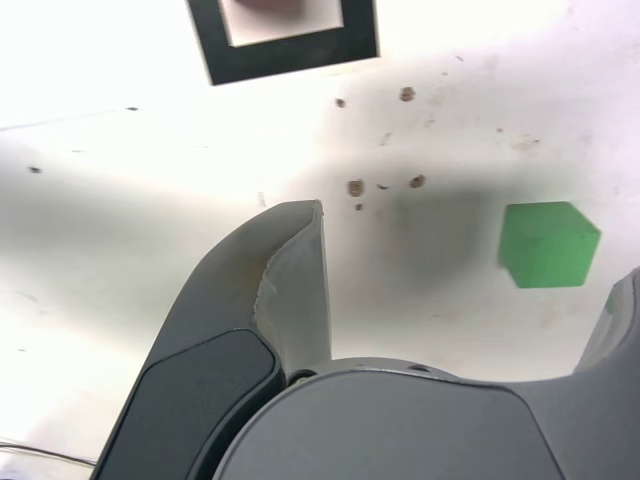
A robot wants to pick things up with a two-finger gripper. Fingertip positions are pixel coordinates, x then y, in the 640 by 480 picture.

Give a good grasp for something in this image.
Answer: [[487, 276], [593, 193]]

